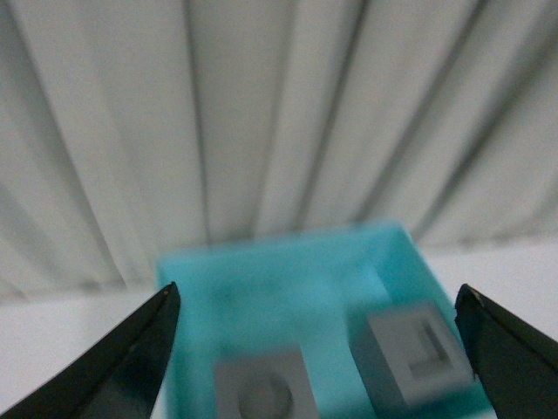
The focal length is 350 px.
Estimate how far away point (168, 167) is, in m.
0.314
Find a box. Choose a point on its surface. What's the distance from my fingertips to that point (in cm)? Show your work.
Where the fingertips would meet: at (309, 288), depth: about 10.2 cm
Box: at (264, 386), depth: about 32.9 cm
Ahead = object depth - fingertip depth = 32.9 - 10.2 = 22.7 cm
Right of the fingertips: about -2.2 cm
Down from the fingertips: about 14.1 cm
Total distance = sqrt(ahead^2 + right^2 + down^2) = sqrt(22.7^2 + (-2.2)^2 + 14.1^2) = 26.8 cm
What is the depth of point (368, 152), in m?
0.350
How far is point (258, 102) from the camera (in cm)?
30.0
